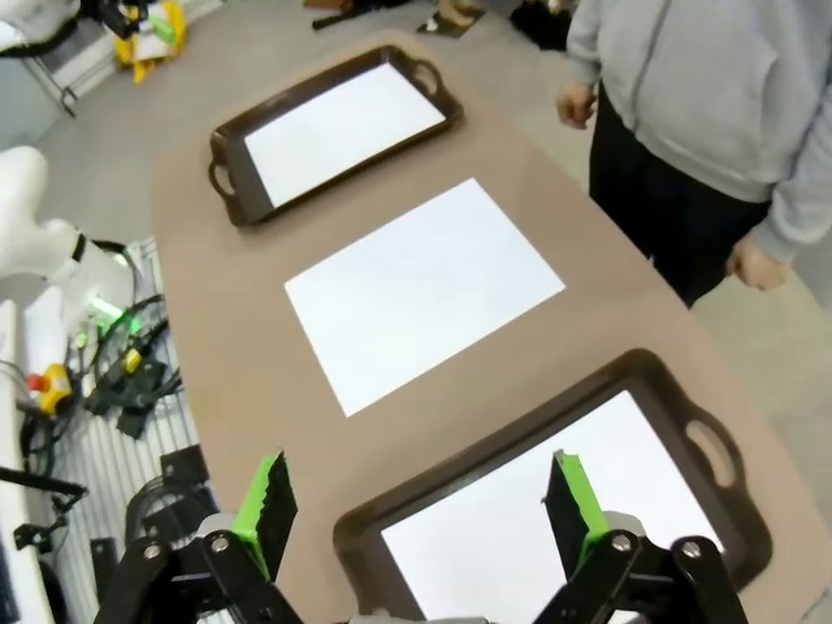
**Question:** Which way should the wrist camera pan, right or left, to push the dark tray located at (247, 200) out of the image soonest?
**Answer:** Right

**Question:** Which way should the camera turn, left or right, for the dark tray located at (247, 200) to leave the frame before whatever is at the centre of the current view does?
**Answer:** Right

